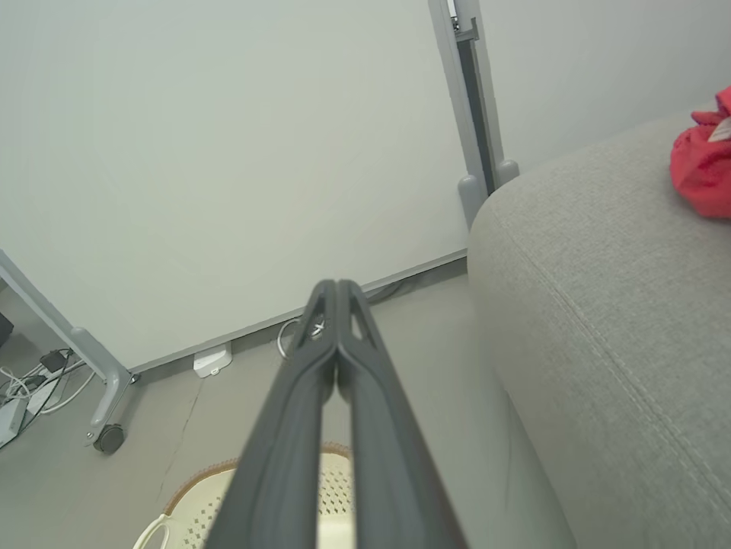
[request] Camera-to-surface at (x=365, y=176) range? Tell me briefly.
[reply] Estimated at 73.2 cm.
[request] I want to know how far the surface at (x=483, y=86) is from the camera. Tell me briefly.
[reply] 66.9 cm from the camera.
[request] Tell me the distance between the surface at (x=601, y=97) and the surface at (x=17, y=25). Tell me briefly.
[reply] 101.2 cm or so.
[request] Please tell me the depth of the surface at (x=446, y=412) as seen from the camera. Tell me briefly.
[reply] Depth: 63.6 cm.
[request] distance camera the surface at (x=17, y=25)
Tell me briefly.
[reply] About 52.7 cm from the camera.
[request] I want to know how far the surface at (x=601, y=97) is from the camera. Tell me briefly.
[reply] Roughly 70.3 cm from the viewpoint.
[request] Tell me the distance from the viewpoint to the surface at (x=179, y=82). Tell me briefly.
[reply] Looks like 60.6 cm.
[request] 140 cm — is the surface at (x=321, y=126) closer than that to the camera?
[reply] yes
